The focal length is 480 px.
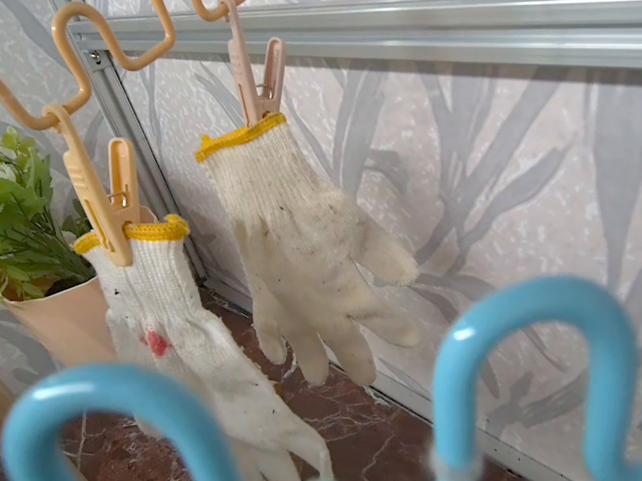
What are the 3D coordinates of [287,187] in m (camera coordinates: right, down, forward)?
(-0.019, -0.029, 0.287)

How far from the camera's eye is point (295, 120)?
0.490 m

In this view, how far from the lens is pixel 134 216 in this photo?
0.843 feet

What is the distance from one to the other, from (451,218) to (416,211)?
3.9 cm

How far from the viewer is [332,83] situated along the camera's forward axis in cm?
42.6

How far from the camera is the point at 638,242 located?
0.950ft

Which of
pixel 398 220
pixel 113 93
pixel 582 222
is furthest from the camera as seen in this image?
pixel 113 93

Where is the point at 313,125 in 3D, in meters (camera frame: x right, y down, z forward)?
(-0.005, -0.104, 0.474)

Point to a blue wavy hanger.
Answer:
(538, 301)

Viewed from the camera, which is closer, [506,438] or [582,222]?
[582,222]

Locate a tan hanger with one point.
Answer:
(12, 113)

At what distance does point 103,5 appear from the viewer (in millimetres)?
651

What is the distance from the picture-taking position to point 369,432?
1.709ft

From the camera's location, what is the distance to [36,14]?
678mm

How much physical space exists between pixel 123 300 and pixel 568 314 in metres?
0.257

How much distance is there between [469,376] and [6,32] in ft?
2.545

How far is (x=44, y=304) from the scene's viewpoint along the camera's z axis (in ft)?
1.821

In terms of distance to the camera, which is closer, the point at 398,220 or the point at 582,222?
the point at 582,222

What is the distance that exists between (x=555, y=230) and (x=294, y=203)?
0.190 m
